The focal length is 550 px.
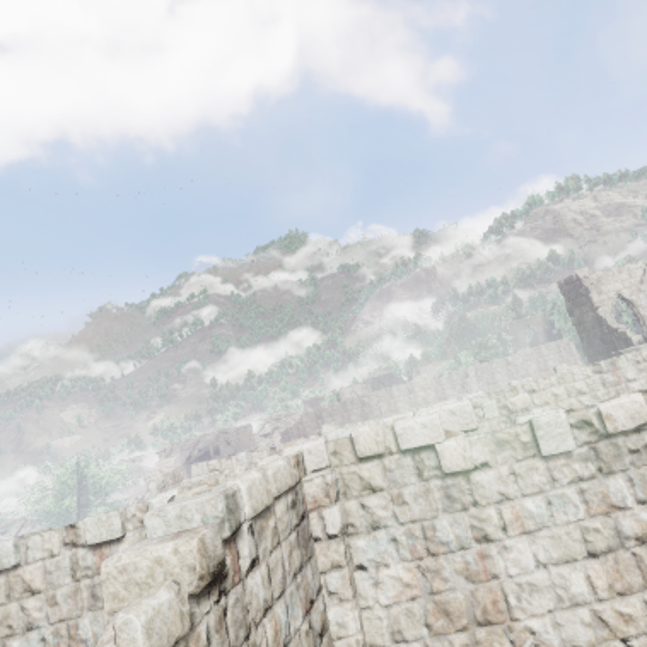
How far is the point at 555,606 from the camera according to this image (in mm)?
6772

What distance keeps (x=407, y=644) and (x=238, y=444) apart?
2647 inches

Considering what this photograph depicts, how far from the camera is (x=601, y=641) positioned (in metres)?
6.64

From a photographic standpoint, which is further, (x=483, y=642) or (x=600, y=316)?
(x=600, y=316)

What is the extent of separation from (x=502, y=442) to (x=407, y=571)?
1.97 metres

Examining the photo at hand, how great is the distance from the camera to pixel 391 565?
727 centimetres

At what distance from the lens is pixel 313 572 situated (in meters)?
6.99

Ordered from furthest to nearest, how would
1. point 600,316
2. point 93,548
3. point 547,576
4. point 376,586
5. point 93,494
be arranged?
point 93,494, point 600,316, point 93,548, point 376,586, point 547,576

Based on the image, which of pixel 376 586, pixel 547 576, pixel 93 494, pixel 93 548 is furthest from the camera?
pixel 93 494

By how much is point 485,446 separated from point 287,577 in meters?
2.84

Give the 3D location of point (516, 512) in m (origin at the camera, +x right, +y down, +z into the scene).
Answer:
(2.41, 2.30, 6.99)

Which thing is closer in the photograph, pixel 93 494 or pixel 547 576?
pixel 547 576

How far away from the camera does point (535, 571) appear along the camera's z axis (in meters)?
6.88

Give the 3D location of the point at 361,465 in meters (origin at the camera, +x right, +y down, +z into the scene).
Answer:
(0.53, 1.84, 7.56)

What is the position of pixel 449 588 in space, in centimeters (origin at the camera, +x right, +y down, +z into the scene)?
(158, 317, 709)

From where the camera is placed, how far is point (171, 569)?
177 inches

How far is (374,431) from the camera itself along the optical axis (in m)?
7.46

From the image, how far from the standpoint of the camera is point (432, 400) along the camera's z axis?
5467 centimetres

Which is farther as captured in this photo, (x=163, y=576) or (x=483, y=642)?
(x=483, y=642)

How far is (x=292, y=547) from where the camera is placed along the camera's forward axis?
6548 mm

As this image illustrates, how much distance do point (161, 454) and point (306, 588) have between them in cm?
7424

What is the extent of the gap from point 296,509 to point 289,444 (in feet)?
4.29

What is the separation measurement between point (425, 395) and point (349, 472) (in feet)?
160
